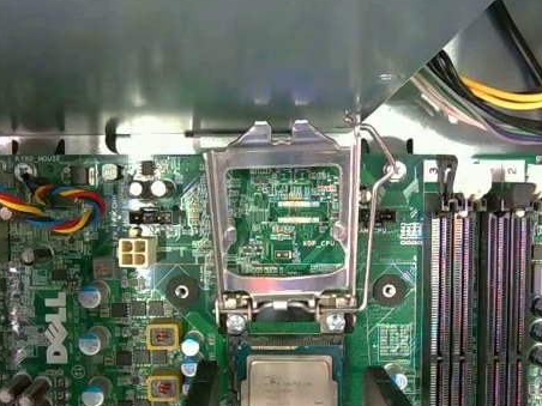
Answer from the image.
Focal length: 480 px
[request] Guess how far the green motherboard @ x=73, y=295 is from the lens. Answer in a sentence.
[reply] The estimated depth of the green motherboard @ x=73, y=295 from the camera is 17.3cm.
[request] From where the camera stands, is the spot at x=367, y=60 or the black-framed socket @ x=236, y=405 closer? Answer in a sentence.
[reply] When the spot at x=367, y=60 and the black-framed socket @ x=236, y=405 are compared by distance to the camera, the closer is the spot at x=367, y=60.
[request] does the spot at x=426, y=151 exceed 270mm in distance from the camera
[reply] nope
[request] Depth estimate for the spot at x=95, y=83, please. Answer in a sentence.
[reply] Relative to the camera, the spot at x=95, y=83 sits at a depth of 10.9cm.
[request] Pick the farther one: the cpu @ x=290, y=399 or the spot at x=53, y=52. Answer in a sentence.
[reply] Between the cpu @ x=290, y=399 and the spot at x=53, y=52, the greater distance from the camera belongs to the cpu @ x=290, y=399.
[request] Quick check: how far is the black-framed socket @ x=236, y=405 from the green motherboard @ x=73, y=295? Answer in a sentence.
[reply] The distance from the black-framed socket @ x=236, y=405 to the green motherboard @ x=73, y=295 is 7.2cm.
